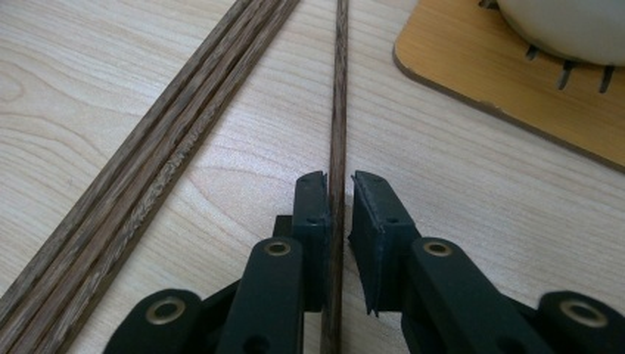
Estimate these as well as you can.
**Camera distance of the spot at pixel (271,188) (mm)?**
120

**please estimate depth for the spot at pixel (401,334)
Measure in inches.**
4.1

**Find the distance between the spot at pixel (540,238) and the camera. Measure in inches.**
4.5

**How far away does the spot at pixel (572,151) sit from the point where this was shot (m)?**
0.123

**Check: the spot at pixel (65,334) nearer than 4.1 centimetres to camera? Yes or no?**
No

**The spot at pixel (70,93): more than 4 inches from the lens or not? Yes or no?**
Yes

